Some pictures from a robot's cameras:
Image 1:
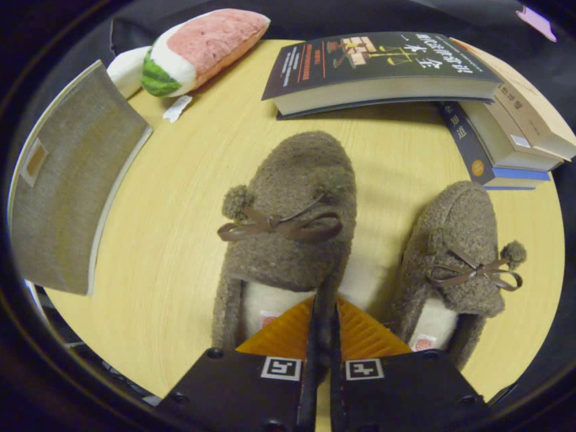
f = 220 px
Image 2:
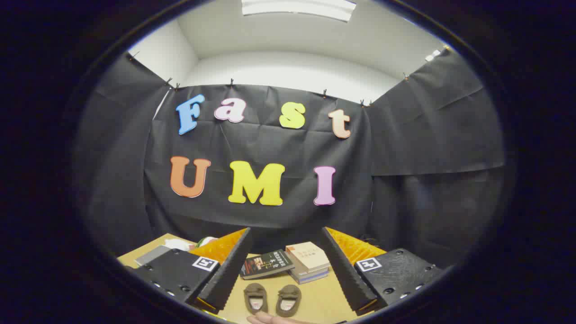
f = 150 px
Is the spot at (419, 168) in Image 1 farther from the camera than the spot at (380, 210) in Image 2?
no
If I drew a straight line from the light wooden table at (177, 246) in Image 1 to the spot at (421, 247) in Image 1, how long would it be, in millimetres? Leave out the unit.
213
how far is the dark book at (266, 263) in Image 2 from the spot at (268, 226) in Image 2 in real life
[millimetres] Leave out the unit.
344
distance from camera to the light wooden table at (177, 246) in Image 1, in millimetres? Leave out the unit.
196
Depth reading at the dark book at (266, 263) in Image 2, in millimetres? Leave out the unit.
531
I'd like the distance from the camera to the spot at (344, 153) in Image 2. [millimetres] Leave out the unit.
1054
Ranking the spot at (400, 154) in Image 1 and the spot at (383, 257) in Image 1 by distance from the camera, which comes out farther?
spot at (400, 154) in Image 1
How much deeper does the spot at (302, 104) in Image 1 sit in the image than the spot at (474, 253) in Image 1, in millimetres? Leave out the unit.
106
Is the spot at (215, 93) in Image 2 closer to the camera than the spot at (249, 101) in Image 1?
no
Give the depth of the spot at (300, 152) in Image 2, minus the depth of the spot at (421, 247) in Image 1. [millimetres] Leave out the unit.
894
